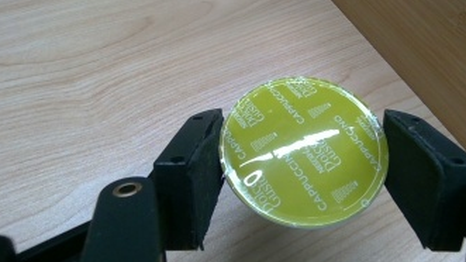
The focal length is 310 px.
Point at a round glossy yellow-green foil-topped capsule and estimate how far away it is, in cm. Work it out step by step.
Position in the image: (304, 154)
Edge pixels: (220, 152), (387, 152)
Span in the image = 387 - 220 = 167 px
Actual span ≈ 4.6 cm
Distance from the camera = focal length · actual span / span in the image = 310 · 4.6 / 167 = 8.5 cm
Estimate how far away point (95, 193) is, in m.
0.137
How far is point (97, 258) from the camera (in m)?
0.048
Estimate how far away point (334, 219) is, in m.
0.074
